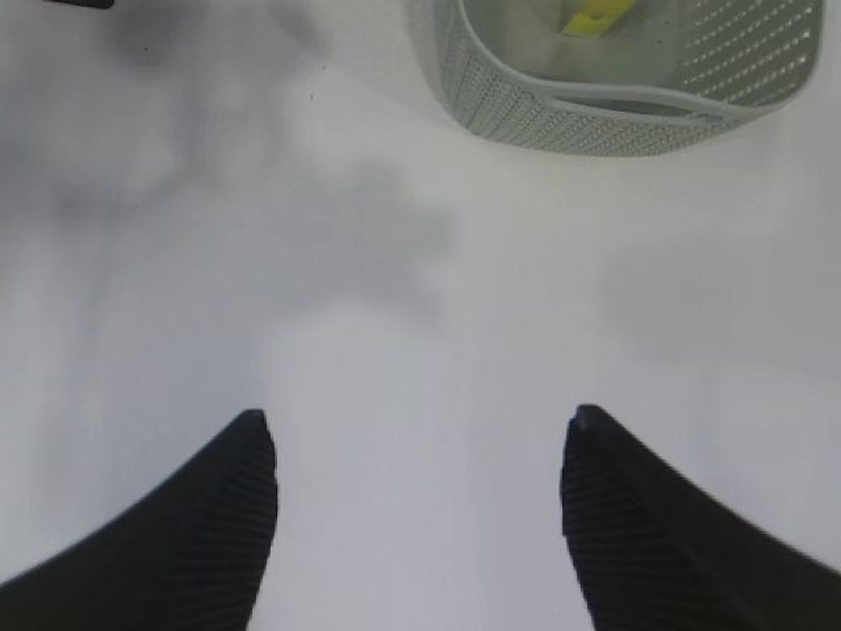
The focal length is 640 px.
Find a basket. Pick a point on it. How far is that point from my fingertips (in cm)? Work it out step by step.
Where the fingertips would meet: at (417, 426), depth ≈ 12.1 cm
Basket: at (591, 111), depth ≈ 24.8 cm
Ahead = object depth - fingertip depth = 24.8 - 12.1 = 12.7 cm
Right of the fingertips ≈ 6.6 cm
Down from the fingertips ≈ -9.4 cm
Distance = √(ahead² + right² + down²) = √(12.7² + 6.6² + (-9.4)²) = 17.1 cm
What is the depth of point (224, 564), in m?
0.090
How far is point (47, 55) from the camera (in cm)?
30.1
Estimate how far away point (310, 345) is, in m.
0.299
